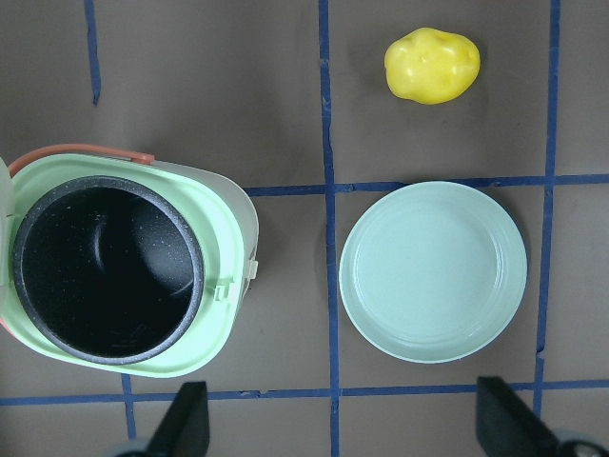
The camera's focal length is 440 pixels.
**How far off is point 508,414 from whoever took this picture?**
12.4 cm

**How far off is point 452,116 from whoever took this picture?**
46.9 cm

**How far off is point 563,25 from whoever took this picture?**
45.3 cm

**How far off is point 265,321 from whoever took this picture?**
50.9 cm

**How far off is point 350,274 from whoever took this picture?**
48.0 cm

